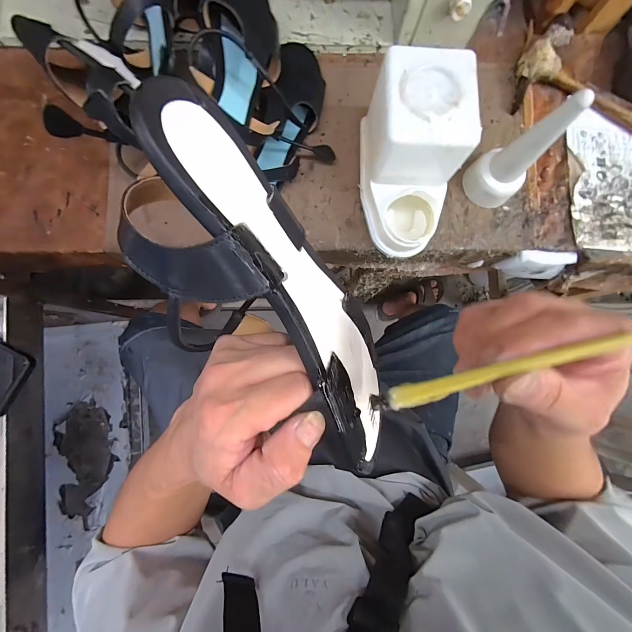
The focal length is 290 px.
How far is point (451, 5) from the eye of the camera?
370 millimetres

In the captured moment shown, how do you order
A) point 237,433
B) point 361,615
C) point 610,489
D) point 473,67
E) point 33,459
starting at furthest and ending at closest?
point 33,459 > point 473,67 > point 610,489 > point 361,615 > point 237,433

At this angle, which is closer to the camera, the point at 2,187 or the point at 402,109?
the point at 402,109

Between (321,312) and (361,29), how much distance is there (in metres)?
0.505

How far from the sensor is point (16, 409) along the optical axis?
0.345 meters

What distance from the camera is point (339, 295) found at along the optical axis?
182 millimetres

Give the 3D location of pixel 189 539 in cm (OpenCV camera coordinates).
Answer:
(-12.0, 21.2, 27.5)

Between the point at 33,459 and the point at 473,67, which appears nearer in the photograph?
the point at 473,67

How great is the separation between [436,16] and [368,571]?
63.9cm

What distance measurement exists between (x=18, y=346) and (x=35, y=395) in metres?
0.068

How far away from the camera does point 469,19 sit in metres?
0.393

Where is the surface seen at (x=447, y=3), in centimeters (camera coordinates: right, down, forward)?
(17.1, -40.5, 37.7)

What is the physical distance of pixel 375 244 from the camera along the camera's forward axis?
402 millimetres

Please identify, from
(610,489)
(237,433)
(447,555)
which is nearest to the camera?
(237,433)

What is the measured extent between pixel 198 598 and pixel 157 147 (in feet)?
0.948

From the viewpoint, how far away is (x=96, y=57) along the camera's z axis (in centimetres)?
28.9

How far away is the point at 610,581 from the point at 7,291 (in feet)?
2.064

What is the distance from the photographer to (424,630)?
7.24 inches

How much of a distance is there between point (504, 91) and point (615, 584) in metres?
0.583

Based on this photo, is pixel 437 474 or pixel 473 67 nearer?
pixel 473 67

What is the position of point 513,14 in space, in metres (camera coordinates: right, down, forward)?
(0.308, -0.469, 0.453)

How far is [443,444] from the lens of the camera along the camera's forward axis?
0.529 m

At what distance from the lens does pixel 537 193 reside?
0.426m
